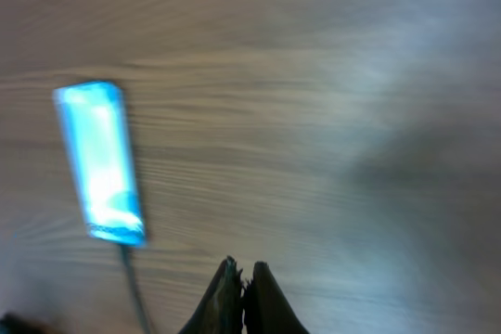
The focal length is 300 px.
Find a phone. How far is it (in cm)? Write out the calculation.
Position in the image: (90, 102)
Endpoints: (85, 82), (112, 241)
Size in pixels = sqrt((112 - 85)**2 + (241 - 82)**2) = 161 px
True size ~ 15.8 cm
Distance = focal length * true size / size in pixels = 300 * 15.8 / 161 = 29.4 cm
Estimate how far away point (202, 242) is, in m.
0.264
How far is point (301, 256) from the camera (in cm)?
22.3
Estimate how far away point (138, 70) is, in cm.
25.1
